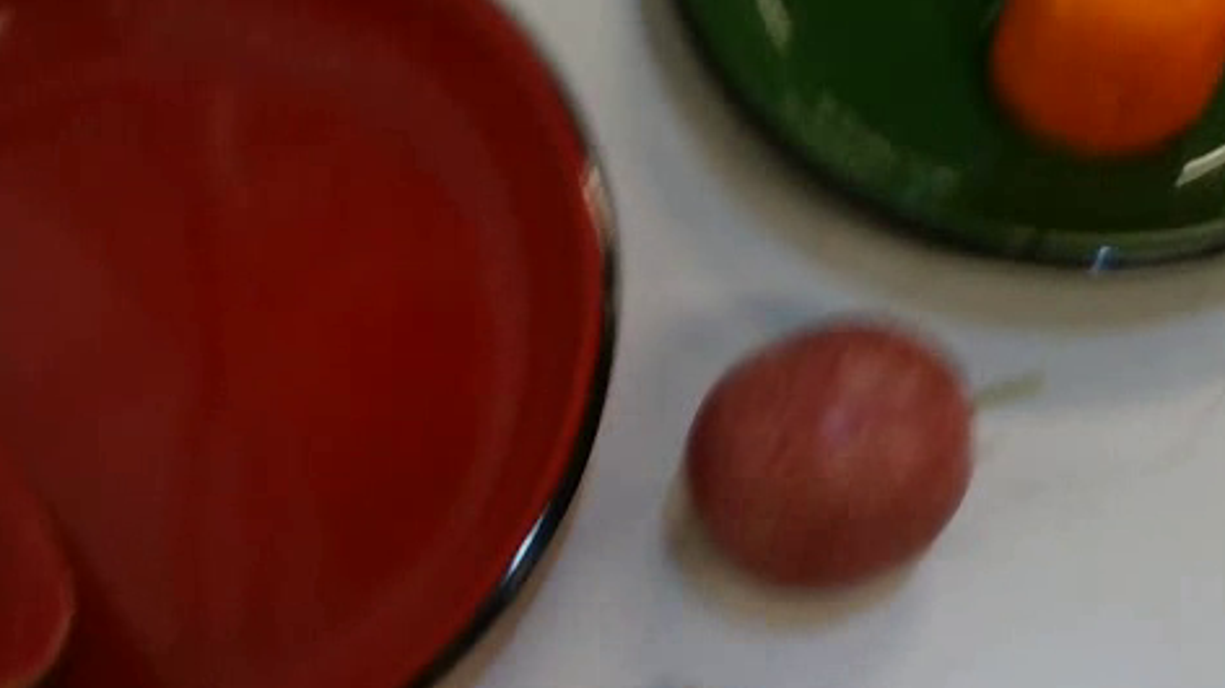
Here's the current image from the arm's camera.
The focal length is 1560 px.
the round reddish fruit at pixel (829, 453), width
Approximately 0.065 m
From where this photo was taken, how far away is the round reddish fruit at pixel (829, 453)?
Approximately 0.337 m
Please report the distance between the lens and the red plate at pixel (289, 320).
Approximately 0.398 m
